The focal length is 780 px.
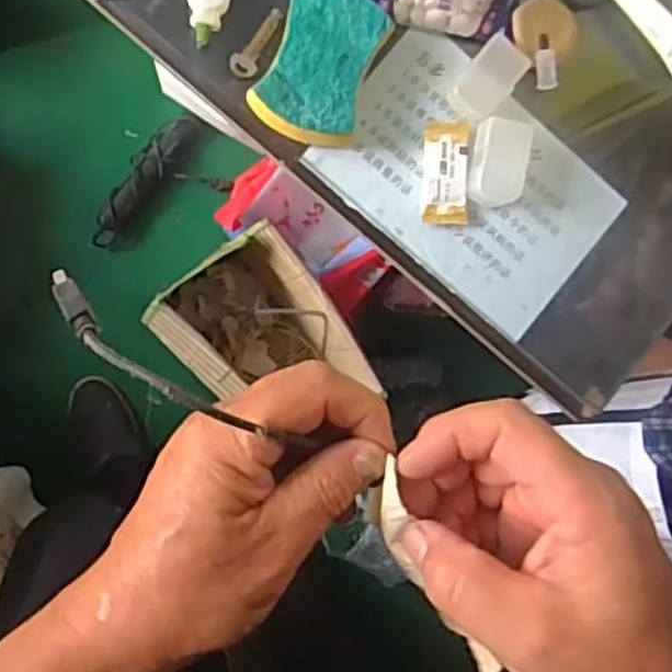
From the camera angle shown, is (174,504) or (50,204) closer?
(174,504)

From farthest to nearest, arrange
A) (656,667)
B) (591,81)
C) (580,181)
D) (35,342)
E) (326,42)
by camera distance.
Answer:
(35,342) → (591,81) → (580,181) → (326,42) → (656,667)

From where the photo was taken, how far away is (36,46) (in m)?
1.249

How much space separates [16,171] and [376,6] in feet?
3.073

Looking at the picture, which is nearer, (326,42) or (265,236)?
(326,42)

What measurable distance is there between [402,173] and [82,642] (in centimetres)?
39.9

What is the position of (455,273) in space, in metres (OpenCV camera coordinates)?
(0.088, -0.047, 0.584)

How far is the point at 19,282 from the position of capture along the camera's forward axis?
1.273 m

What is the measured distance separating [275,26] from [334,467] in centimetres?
37.1

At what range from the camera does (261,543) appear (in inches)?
11.11

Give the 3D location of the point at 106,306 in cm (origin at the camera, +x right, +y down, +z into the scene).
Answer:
(-39.5, -5.2, 131.7)

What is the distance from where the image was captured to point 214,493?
276 mm

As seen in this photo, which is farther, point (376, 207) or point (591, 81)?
point (591, 81)

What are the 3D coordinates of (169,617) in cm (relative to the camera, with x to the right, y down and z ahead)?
(-5.9, 9.8, 27.5)

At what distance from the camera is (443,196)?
22.33 inches

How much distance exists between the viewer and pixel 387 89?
1.863 feet

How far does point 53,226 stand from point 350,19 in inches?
35.41

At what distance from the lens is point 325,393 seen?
29.2 cm

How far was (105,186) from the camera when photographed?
1.281 m

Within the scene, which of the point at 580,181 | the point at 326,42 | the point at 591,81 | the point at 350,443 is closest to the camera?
the point at 350,443

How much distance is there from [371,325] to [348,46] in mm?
909

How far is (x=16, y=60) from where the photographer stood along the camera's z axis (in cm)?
124.6

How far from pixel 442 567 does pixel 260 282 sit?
105.3 centimetres
